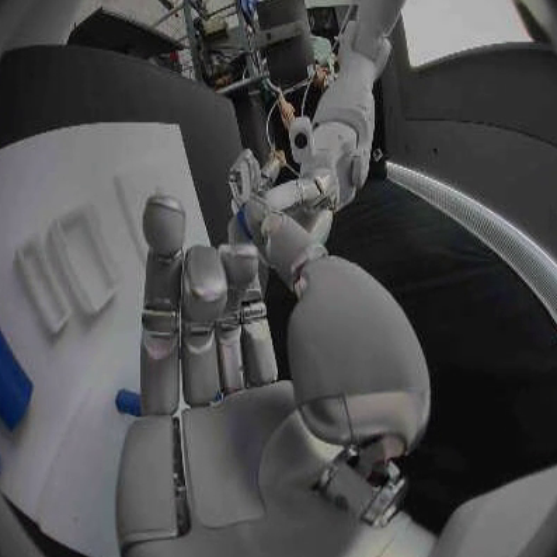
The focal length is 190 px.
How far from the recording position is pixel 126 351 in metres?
0.14

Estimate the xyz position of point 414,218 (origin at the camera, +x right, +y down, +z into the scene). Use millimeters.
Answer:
(1400, -491, 1629)

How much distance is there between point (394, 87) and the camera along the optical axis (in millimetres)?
1635

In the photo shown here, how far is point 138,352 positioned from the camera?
0.15 meters

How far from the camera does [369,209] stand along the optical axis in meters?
1.95

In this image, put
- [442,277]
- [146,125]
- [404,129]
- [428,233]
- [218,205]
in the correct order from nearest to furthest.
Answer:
[146,125]
[218,205]
[442,277]
[428,233]
[404,129]

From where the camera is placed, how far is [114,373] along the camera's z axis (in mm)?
124

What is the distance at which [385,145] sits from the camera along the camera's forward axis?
7.723 ft

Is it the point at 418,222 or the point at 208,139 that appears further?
the point at 418,222

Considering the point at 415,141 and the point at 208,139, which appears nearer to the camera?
the point at 208,139

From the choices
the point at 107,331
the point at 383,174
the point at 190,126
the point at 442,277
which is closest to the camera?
the point at 107,331

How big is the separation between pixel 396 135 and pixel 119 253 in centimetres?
298.4

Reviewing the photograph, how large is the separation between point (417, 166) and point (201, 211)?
261.2 centimetres

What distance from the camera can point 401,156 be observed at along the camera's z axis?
207.5 cm

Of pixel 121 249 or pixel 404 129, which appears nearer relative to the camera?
pixel 121 249

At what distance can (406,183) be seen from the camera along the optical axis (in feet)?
7.18

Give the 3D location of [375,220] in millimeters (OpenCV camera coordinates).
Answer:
(978, -462, 1744)

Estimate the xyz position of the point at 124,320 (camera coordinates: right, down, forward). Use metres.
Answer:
(-0.148, 0.033, 0.146)

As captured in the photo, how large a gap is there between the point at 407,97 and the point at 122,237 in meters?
2.69

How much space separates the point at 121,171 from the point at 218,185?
0.908ft

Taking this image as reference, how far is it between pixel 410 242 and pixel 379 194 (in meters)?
1.07

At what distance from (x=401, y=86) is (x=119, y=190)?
273.8 cm

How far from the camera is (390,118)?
197.6 centimetres
